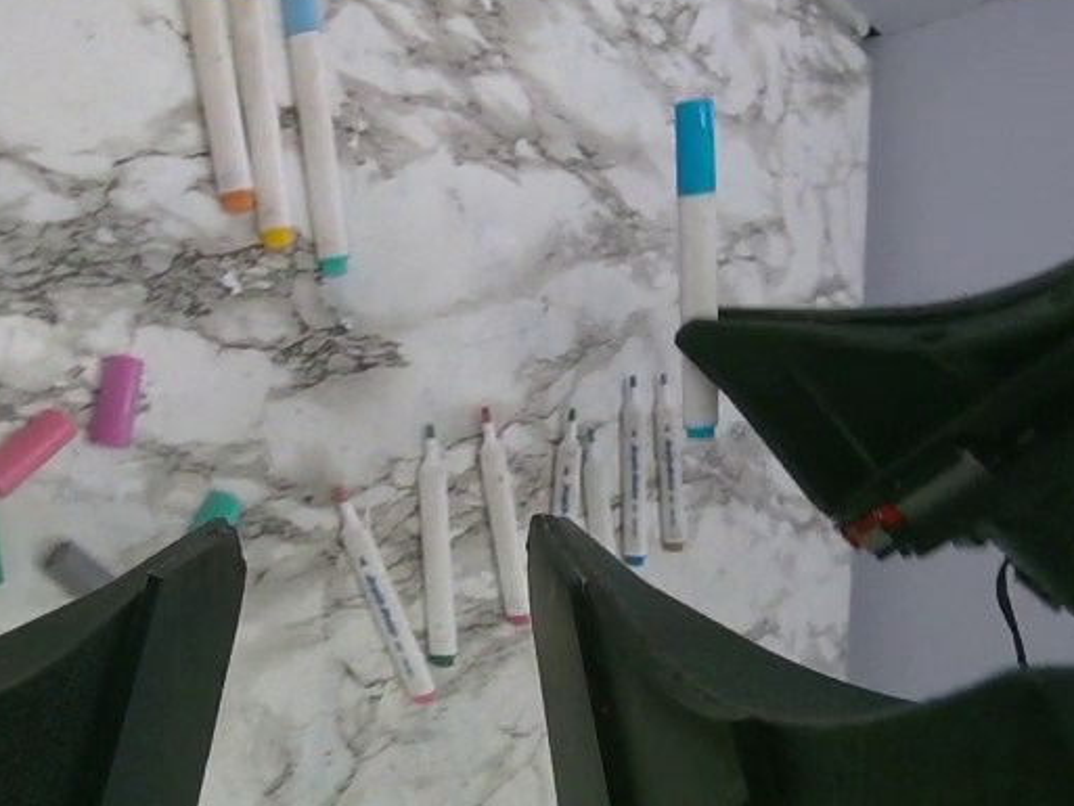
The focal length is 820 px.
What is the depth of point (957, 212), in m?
0.72
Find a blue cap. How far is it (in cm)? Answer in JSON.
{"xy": [696, 116], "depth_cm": 26.8}
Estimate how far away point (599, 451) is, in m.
0.47
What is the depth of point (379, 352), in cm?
35.6
